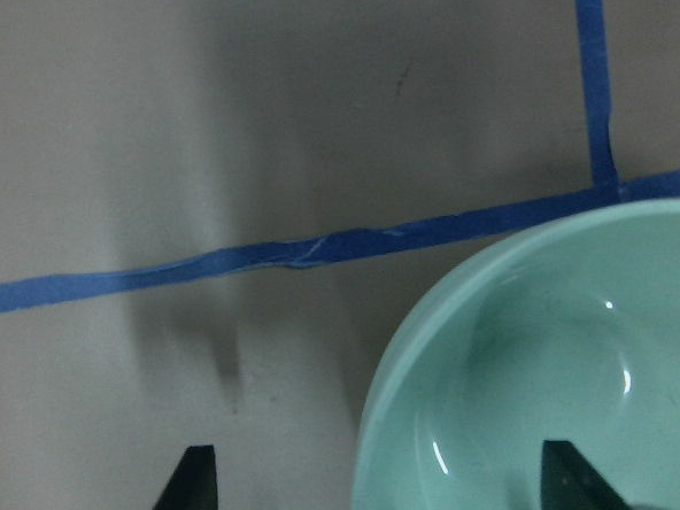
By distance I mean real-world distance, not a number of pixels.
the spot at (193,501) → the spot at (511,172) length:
141 millimeters
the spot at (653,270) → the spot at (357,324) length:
95 millimeters
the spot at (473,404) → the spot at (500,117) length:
98 millimeters
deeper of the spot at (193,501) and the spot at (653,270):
The spot at (653,270)
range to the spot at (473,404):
183 millimeters
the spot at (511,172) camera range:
184 millimeters
